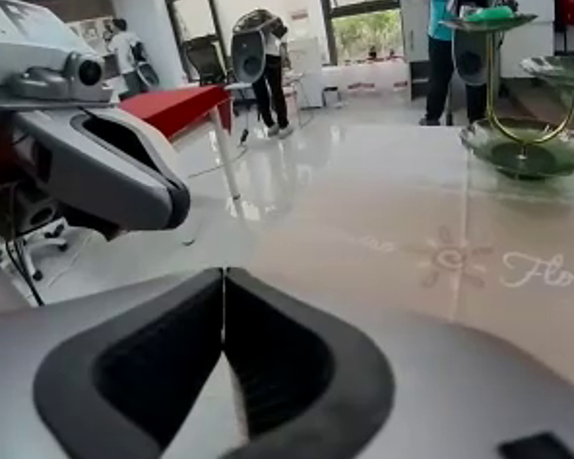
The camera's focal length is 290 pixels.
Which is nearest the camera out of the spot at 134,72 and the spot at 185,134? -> spot at 185,134
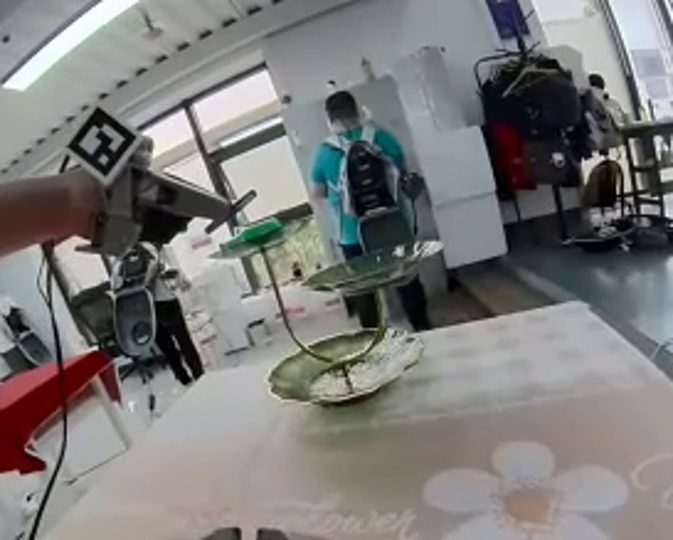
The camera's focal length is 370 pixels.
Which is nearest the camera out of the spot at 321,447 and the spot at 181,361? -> spot at 321,447
